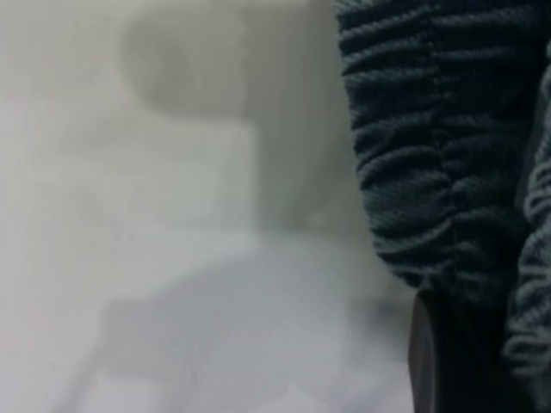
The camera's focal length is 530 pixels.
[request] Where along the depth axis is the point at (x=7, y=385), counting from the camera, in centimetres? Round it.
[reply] 16
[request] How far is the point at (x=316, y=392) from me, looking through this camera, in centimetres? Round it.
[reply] 16
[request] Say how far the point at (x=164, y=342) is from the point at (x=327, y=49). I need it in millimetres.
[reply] 97
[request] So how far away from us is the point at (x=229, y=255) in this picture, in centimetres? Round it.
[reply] 15
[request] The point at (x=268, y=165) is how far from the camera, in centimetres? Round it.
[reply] 15
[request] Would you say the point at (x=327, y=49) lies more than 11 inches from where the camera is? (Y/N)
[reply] N
